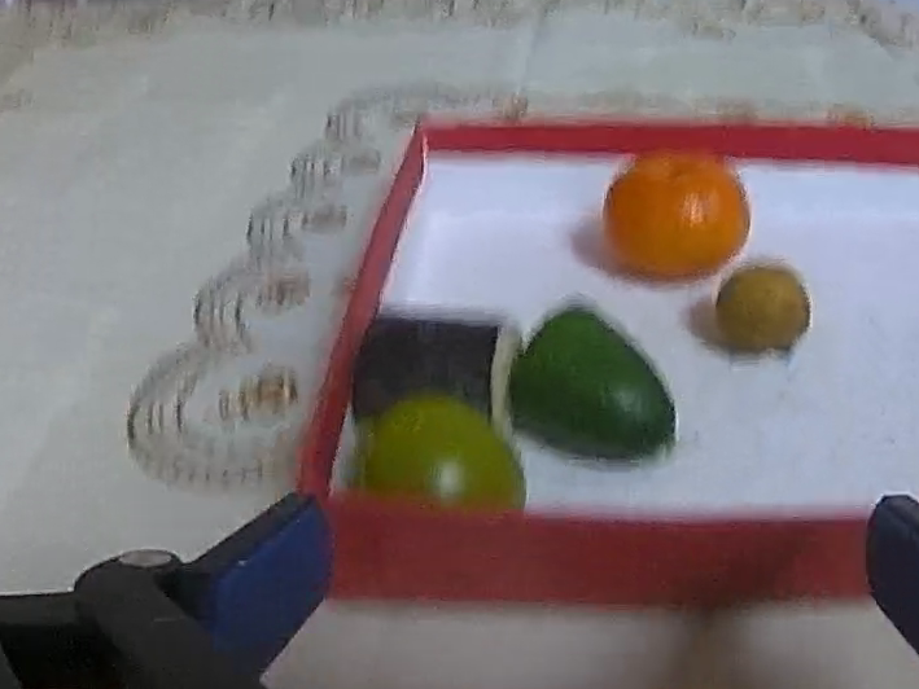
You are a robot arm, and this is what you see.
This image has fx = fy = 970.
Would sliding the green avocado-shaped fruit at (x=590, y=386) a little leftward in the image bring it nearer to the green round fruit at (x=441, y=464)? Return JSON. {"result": "yes"}
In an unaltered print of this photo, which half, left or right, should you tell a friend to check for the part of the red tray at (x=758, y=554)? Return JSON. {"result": "right"}
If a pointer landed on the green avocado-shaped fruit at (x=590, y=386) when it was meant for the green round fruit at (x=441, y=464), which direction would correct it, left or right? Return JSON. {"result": "left"}
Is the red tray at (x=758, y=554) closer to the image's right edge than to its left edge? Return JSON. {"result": "yes"}
